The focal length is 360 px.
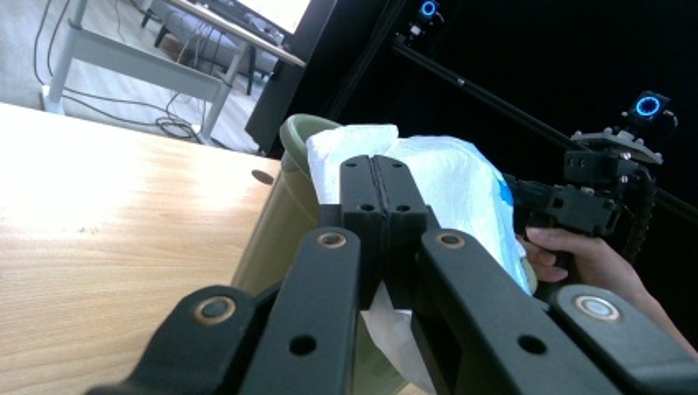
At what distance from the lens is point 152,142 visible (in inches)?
21.40

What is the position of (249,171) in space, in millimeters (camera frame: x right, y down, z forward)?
(-178, -46, 641)

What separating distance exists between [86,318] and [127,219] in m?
0.14

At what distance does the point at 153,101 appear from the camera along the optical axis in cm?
226.8

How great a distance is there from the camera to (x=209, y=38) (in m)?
2.64

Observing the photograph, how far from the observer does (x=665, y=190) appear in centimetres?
104.4

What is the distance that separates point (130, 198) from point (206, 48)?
2688 mm

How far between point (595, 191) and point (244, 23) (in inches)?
73.51

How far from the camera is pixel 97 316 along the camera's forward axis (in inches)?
10.61

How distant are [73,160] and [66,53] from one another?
1536 millimetres

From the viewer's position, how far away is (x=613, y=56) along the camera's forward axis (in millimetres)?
1136

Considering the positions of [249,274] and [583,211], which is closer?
[249,274]

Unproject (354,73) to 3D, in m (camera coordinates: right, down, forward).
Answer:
(0.028, -0.593, 1.702)

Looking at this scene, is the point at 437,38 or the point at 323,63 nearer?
the point at 437,38

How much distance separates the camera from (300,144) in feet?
0.70

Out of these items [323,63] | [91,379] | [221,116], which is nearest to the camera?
[91,379]

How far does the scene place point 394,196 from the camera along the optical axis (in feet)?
0.31

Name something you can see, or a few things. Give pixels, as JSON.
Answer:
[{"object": "bag", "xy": [445, 176]}]
